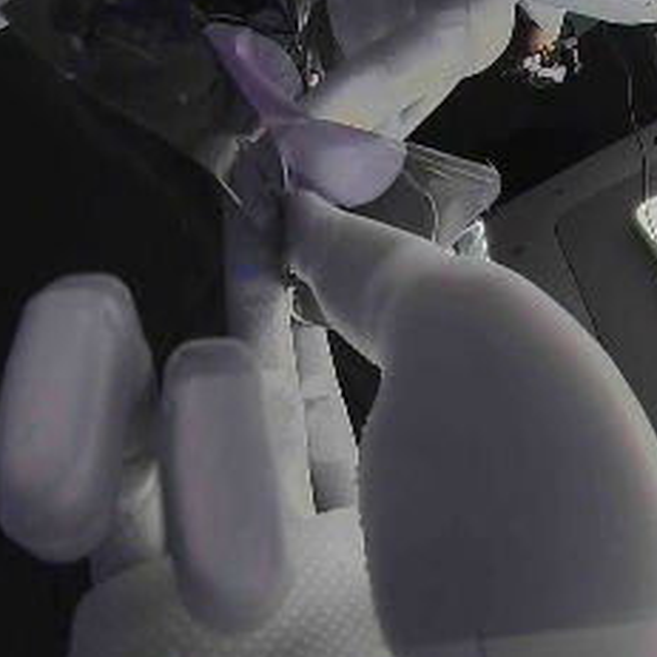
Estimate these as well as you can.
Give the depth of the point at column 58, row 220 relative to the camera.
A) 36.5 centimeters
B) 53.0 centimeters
B)

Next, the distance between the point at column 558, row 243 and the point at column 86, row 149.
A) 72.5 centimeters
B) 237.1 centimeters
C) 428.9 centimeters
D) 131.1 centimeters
B)

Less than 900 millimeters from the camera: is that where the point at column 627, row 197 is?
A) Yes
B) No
B)

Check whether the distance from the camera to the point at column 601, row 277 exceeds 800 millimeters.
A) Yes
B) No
A)

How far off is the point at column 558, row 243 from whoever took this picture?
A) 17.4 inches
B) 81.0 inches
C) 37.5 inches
B)

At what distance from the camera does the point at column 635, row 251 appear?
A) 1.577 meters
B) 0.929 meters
A)

